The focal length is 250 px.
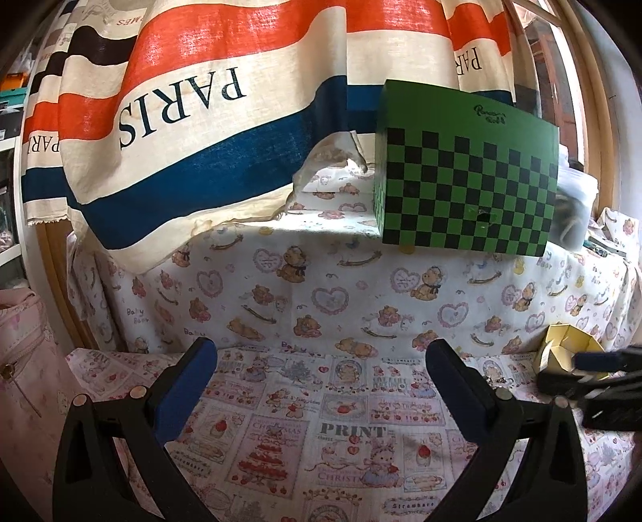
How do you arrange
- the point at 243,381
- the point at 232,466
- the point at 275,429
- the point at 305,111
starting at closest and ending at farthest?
the point at 232,466 → the point at 275,429 → the point at 305,111 → the point at 243,381

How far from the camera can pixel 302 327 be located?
0.854ft

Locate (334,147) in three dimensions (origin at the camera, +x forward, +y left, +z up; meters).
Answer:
(0.161, -0.010, 0.086)

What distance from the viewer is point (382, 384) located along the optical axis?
221 millimetres

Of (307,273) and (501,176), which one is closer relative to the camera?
(501,176)

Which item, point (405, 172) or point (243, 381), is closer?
point (405, 172)

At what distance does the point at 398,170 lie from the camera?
6.54 inches

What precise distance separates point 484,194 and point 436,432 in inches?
8.07

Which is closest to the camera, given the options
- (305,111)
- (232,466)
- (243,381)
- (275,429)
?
(232,466)

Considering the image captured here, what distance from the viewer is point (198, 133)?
0.16 meters

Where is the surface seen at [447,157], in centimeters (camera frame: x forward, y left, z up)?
(15.4, -9.6, 8.4)

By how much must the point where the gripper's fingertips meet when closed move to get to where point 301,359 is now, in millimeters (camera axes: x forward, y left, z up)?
(132, 20, -68)

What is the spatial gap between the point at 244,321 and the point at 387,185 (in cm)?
21.0

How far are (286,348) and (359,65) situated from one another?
0.35 metres

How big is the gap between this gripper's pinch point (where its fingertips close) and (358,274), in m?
0.11

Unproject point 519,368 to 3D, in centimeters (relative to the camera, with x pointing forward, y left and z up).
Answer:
(21.0, -24.8, -12.4)

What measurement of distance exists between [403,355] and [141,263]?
1.027 feet

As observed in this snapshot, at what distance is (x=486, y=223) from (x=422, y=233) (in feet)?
0.20

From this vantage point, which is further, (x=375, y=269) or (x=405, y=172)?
(x=375, y=269)

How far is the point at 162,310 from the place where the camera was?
11.36 inches

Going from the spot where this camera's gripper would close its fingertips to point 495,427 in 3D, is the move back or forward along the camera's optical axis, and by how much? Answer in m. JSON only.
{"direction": "back", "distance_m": 0.084}

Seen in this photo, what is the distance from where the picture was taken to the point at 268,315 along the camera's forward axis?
263mm

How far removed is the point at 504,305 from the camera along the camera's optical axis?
0.711 feet

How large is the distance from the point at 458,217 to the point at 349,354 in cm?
18.4

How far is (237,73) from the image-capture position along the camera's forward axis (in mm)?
162

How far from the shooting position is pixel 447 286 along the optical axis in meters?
0.22

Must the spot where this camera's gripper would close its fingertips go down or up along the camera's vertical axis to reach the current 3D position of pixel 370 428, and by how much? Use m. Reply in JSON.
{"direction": "down", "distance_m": 0.100}
